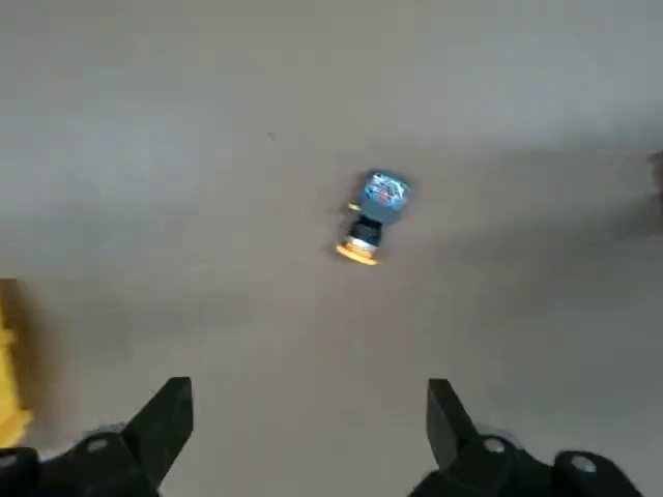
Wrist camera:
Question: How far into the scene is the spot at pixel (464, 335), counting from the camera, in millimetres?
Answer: The depth of the spot at pixel (464, 335) is 382 mm.

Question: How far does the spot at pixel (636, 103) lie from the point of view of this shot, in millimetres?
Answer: From the viewpoint of this photo, the spot at pixel (636, 103) is 331 mm away.

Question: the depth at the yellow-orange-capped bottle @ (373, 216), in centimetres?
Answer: Along the camera's viewing axis, the yellow-orange-capped bottle @ (373, 216) is 34.1 cm out.

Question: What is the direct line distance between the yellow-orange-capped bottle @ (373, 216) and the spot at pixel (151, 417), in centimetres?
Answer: The spot at pixel (151, 417) lies at a distance from the yellow-orange-capped bottle @ (373, 216) of about 25.7 cm.

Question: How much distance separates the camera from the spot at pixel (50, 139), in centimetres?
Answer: From the lens, the spot at pixel (50, 139) is about 32.9 cm away.

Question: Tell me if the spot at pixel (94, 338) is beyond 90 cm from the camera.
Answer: no

